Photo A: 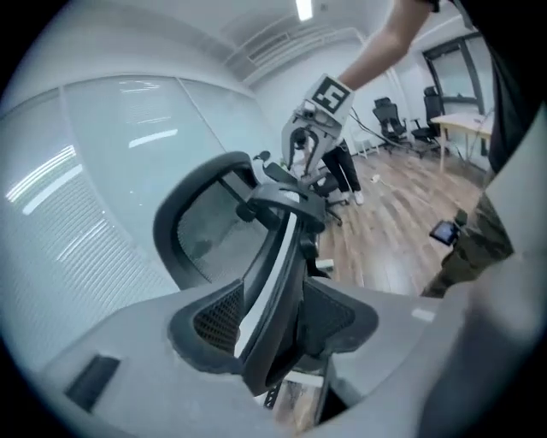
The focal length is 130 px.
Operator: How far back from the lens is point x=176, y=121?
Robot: About 28.4 in.
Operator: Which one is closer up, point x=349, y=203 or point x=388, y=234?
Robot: Point x=388, y=234.
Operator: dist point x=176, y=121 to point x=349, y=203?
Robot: About 84.4 in.
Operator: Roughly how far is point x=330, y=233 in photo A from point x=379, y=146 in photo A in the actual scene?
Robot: About 113.1 in.
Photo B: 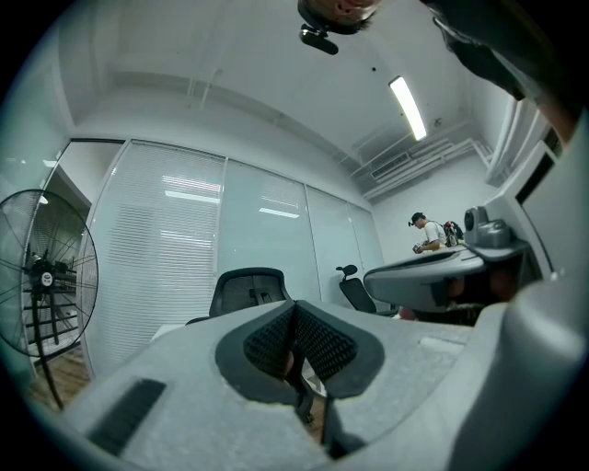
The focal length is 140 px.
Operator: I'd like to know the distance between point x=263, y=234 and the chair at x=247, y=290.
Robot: About 33.7 in.
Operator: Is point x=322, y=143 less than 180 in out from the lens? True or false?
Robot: True.
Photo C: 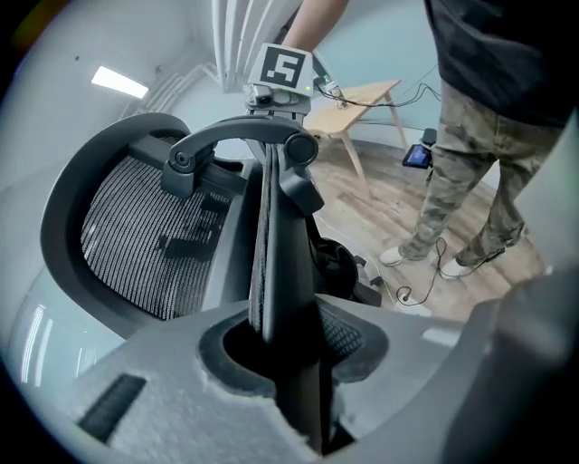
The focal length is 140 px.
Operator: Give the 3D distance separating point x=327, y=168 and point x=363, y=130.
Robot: About 30.4 in.
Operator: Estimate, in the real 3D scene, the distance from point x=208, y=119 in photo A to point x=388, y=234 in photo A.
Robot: About 84.3 in.
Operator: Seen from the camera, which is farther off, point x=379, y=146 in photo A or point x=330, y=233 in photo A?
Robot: Point x=379, y=146 in photo A.
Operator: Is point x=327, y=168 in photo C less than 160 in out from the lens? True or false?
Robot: True.
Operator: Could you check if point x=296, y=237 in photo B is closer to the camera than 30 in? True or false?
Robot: False.
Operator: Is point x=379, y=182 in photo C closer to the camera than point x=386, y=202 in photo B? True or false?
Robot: True.
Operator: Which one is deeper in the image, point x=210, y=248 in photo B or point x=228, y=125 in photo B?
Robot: Point x=228, y=125 in photo B.
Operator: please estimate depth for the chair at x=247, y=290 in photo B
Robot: About 20.6 in.
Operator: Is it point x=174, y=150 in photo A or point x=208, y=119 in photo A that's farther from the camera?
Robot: Point x=208, y=119 in photo A.
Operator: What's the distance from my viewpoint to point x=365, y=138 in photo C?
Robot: About 61.2 in.
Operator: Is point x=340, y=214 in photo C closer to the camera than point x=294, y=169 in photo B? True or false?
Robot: True.
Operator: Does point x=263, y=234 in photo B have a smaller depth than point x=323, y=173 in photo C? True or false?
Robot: True.
